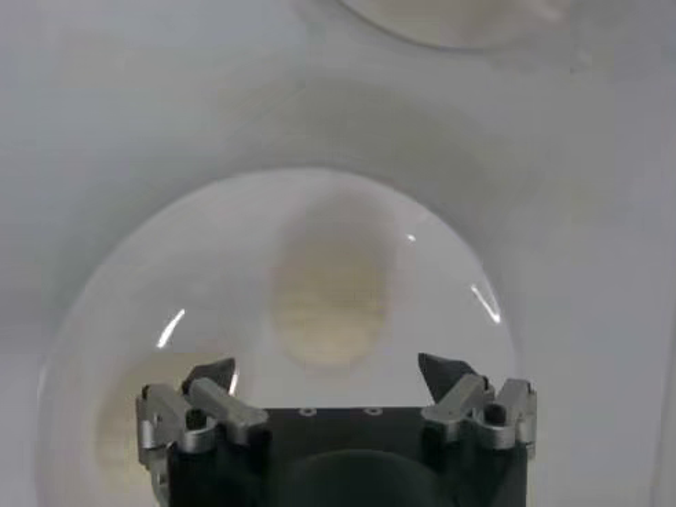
what's the gap in depth from the spot at [335, 194] to the spot at [642, 32] 118 millimeters
I'd like the distance from the camera to the spot at [88, 84]. 259 millimeters
Need depth of the spot at [481, 288] from the camera. 318 millimeters
Let me know the depth of the spot at [346, 157]. 313 millimeters
the depth at the spot at [347, 255]? 301 millimeters
the camera and the spot at [475, 47] more than 200 millimeters apart? Yep
How far are the spot at [481, 288] and the spot at [475, 47] from each other? 180 millimeters
